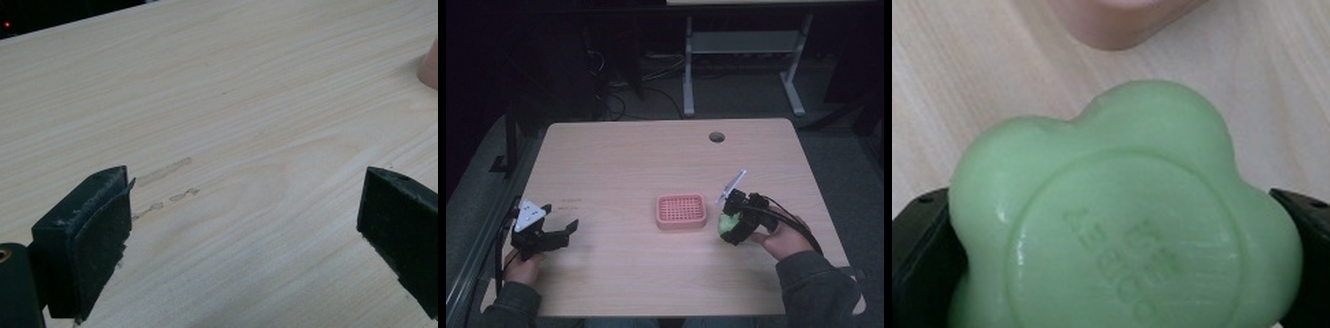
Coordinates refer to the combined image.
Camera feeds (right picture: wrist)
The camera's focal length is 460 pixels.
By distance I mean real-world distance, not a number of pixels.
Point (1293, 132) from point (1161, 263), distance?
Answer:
12.3 cm.
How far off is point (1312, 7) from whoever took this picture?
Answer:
17.9 cm.
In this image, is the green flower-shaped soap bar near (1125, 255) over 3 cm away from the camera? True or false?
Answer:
True.
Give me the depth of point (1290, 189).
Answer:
17.3 cm.
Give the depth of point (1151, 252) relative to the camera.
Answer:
6.8 cm.
